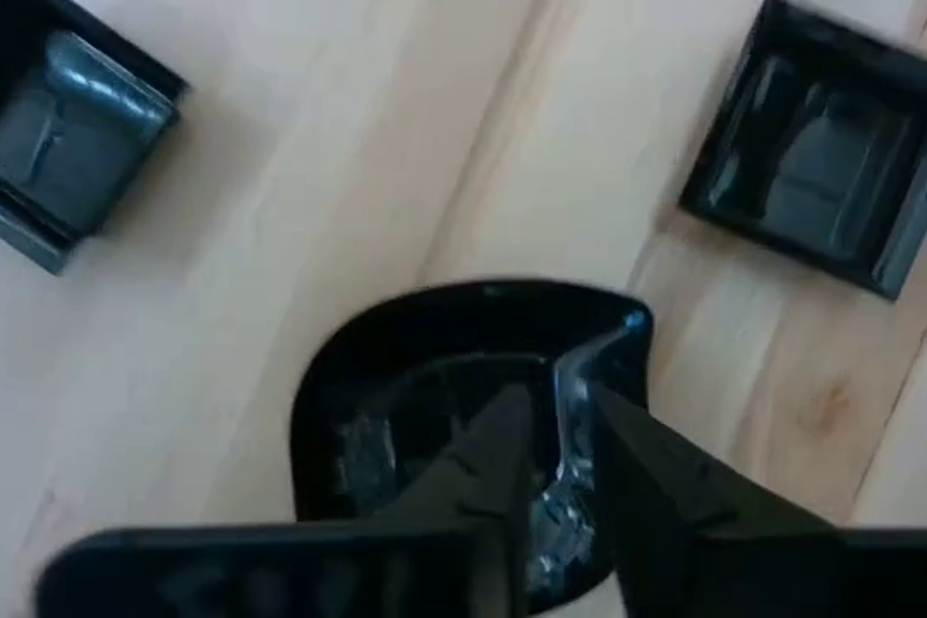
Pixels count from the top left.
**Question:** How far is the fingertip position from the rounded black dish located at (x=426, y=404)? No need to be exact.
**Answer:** ~0.04 metres.

